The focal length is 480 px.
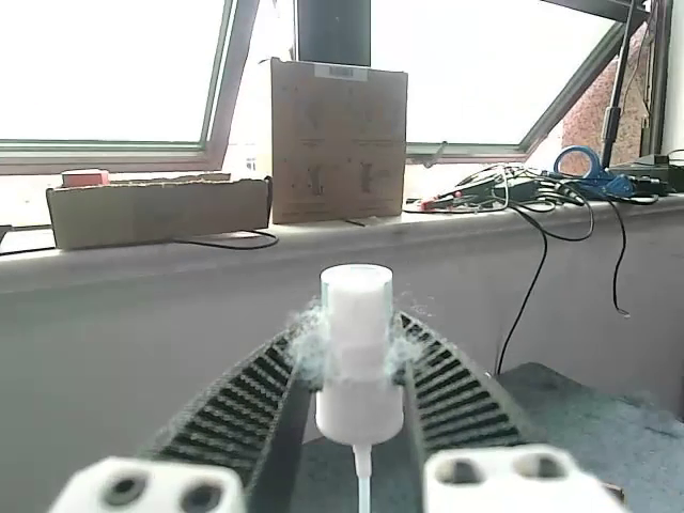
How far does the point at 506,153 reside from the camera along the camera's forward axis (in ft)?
4.979

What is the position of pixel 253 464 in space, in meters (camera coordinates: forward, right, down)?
(0.085, -0.015, 0.037)

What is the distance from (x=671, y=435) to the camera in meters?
0.595

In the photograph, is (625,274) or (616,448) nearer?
(616,448)

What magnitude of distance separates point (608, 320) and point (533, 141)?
2.625 feet

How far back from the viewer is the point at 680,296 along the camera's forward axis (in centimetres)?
105.7

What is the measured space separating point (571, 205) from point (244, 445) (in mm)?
819

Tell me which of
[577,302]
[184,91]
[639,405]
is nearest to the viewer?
[639,405]

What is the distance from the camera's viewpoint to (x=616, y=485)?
51.4 centimetres

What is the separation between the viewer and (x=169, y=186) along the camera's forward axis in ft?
1.433

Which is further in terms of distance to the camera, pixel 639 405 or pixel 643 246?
pixel 643 246

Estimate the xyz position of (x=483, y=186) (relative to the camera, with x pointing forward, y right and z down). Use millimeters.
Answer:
(768, 226, -110)

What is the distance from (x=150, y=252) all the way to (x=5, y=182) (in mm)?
633

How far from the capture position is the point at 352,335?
12.1 centimetres

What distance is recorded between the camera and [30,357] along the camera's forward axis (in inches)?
16.41

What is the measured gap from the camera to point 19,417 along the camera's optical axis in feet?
1.369

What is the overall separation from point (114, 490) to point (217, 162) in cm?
102.3

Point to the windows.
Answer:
(108, 65)
